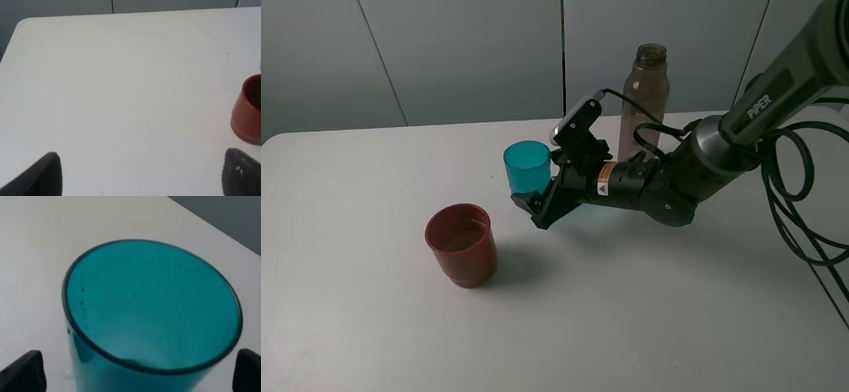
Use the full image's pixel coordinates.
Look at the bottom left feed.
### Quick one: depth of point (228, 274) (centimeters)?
25.1 centimeters

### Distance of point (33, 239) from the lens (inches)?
10.3 inches

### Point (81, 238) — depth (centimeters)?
27.0 centimeters

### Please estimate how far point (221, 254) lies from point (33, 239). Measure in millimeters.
203 millimeters

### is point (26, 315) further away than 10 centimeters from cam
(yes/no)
yes

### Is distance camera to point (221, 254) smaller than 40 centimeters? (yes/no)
yes

